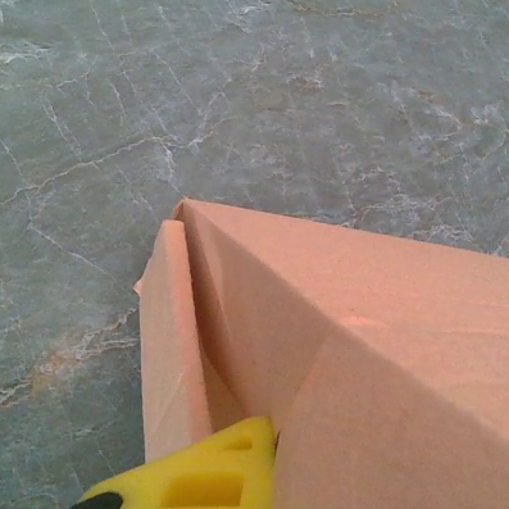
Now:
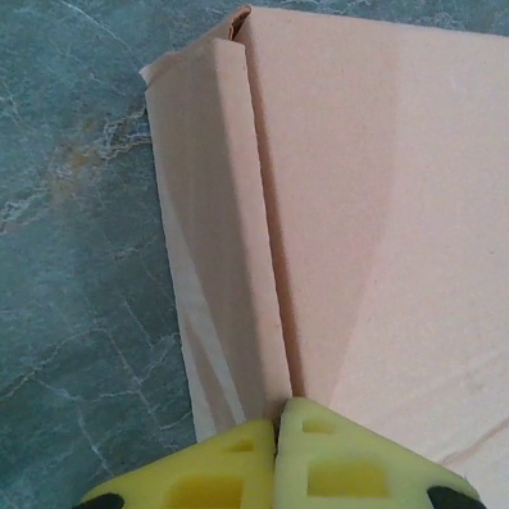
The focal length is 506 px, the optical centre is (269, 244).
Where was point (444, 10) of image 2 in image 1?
[443, 223]
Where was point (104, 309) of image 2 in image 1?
[55, 478]
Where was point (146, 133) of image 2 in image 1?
[117, 340]
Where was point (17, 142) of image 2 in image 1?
[15, 348]
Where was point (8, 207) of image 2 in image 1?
out of view
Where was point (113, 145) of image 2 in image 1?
[88, 349]
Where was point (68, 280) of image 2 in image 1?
[31, 451]
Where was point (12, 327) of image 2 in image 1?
out of view
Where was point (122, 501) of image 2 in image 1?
on the gripper
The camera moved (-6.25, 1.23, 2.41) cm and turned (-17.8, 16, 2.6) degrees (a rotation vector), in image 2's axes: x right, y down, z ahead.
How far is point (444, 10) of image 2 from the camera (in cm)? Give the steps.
Match in image 1: (443, 223)
Lens distortion: small
With the camera's turn undone = (443, 223) rotated by (17.8, -16, -2.6) degrees = (296, 58)
Disparity in x = 296 - 444 = -148 px
Pixels from centre = 296 - 269 = 27 px
Depth = (focal length × move right - pixels from centre × move ahead) / disparity = (506 × (-6.25) - 27 × 2.41) / (-148) = (-3162.5 - 65.07) / (-148) = -3227.57 / (-148) = 21.8 cm
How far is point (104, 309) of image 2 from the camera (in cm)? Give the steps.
Match in image 1: (55, 478)
Lens distortion: small
With the camera's turn undone = (55, 478) rotated by (17.8, -16, -2.6) degrees = (-97, 341)
Disparity in x = -97 - 104 = -201 px
Pixels from centre = -97 - 269 = -366 px
Depth = (focal length × move right - pixels from centre × move ahead) / disparity = (506 × (-6.25) - (-366) × 2.41) / (-201) = (-3162.5 - (-882.06)) / (-201) = -2280.44 / (-201) = 11.3 cm
